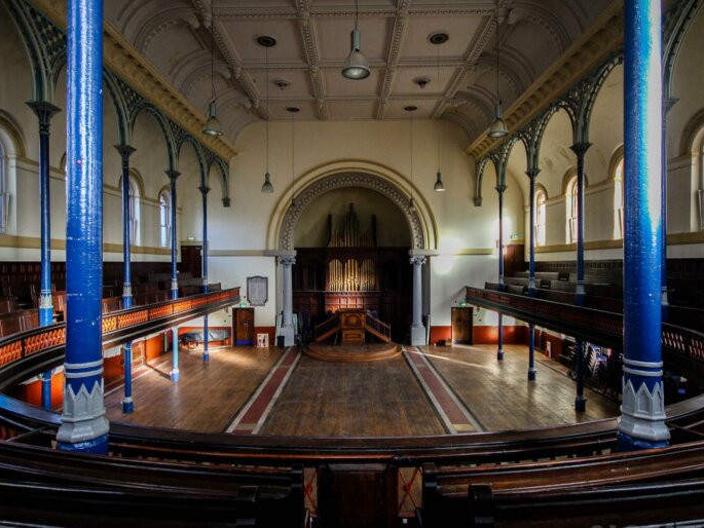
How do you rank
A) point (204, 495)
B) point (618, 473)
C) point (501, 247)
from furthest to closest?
1. point (501, 247)
2. point (618, 473)
3. point (204, 495)

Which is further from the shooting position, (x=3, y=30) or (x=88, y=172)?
(x=3, y=30)

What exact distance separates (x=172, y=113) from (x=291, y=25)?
492 centimetres

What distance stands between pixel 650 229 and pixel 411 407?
883cm

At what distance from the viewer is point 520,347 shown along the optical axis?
18222mm

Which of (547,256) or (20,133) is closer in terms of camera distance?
(20,133)

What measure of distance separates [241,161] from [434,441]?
17915 millimetres

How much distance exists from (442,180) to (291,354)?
10.1 meters

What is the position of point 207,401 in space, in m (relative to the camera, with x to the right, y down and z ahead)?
(-4.05, 3.82, 11.60)

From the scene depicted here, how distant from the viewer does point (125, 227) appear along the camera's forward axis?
1108 cm

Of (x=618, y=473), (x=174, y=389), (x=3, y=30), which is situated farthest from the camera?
(x=174, y=389)

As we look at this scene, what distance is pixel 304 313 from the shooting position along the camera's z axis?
2053cm

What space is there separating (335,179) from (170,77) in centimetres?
820

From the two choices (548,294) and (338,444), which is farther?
(548,294)

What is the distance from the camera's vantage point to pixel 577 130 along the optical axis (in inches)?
419

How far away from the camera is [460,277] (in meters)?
18.9

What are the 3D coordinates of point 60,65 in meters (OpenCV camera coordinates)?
(-5.75, -3.92, 8.17)

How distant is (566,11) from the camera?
1003cm

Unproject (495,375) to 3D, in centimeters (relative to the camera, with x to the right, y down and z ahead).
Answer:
(483, 375, 1405)

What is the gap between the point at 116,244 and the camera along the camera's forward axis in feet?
49.7

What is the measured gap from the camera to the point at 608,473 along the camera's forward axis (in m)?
2.16

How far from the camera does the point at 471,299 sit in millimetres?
17722

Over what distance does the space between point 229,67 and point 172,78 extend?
1856mm
